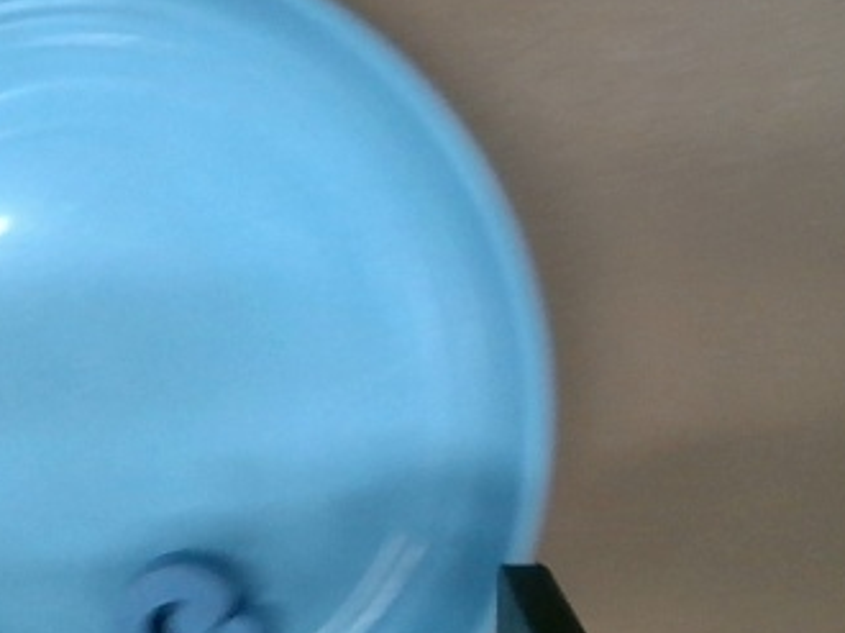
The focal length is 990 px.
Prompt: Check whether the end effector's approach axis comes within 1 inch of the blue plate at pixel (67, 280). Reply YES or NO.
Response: NO

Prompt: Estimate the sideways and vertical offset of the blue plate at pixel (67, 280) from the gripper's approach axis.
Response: left: 1.4 inches; up: 1.5 inches

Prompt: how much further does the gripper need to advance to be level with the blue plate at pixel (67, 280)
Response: 2.7 inches

